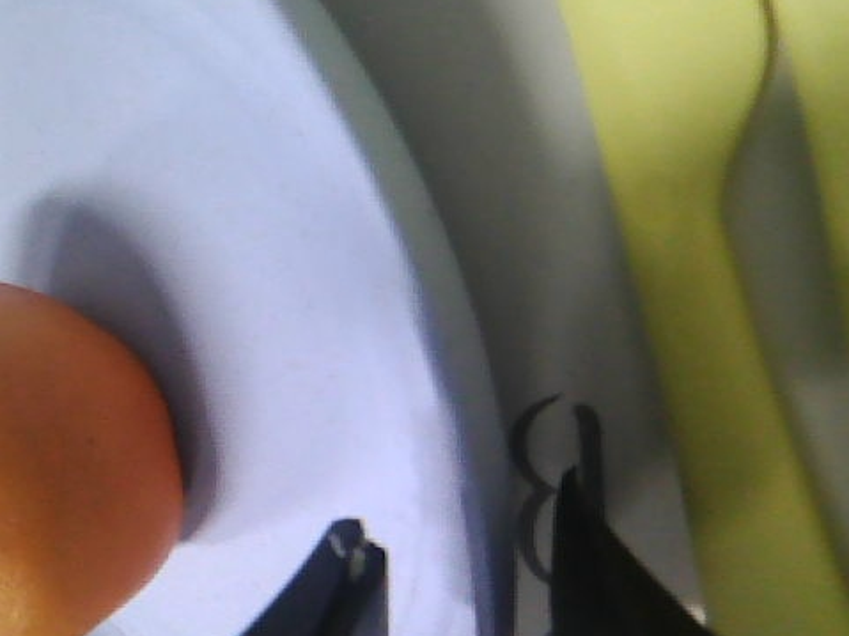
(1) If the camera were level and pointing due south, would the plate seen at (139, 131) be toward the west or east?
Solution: East.
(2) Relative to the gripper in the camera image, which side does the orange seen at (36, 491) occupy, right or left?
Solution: Left.
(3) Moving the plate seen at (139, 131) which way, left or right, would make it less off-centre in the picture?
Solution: Right.
